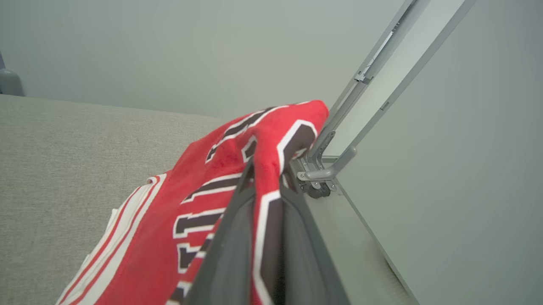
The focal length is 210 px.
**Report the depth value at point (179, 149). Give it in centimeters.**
Approx. 31.4 cm

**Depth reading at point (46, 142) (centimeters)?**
Approx. 24.0 cm

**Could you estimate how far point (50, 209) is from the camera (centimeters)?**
Approx. 18.8 cm

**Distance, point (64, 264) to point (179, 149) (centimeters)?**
Approx. 18.2 cm

